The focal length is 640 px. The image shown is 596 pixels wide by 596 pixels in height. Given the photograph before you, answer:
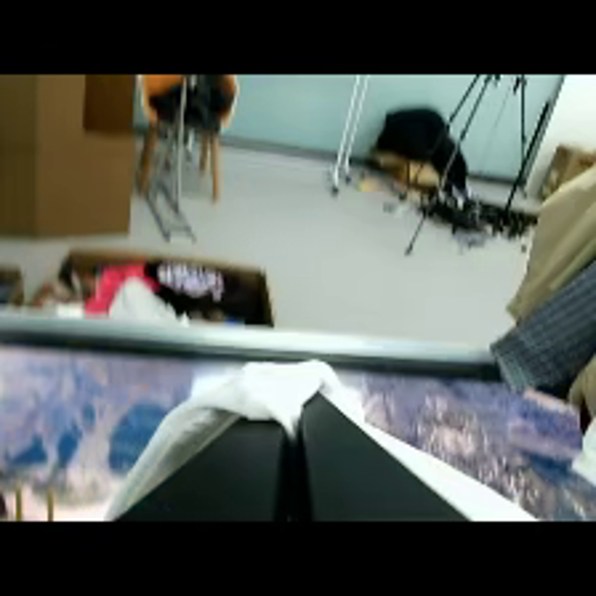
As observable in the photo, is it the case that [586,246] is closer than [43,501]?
No

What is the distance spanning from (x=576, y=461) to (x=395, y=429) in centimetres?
31.4

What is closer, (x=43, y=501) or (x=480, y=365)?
(x=43, y=501)

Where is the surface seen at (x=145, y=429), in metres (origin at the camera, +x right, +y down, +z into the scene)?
(-0.215, 0.197, 1.037)

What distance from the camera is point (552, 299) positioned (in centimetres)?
130.5

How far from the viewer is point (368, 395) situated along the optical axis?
47.91 inches

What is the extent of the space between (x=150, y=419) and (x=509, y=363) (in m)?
0.770

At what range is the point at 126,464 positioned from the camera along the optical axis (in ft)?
3.153

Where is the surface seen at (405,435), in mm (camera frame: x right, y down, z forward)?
(225, 223, 1126)

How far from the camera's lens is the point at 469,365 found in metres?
1.376

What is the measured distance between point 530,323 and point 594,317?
5.06 inches

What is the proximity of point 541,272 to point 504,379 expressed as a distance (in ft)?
0.823

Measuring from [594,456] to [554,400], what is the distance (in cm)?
24.9

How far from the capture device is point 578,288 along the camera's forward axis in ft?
4.125

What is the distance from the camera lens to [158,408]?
3.579 feet

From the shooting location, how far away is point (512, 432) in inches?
46.97

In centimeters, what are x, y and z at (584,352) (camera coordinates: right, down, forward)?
(60.8, 8.8, 126.9)

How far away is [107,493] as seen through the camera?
2.962 ft

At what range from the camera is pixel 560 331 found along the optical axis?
1.284 metres

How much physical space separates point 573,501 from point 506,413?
0.739 ft

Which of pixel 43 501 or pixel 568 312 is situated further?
pixel 568 312
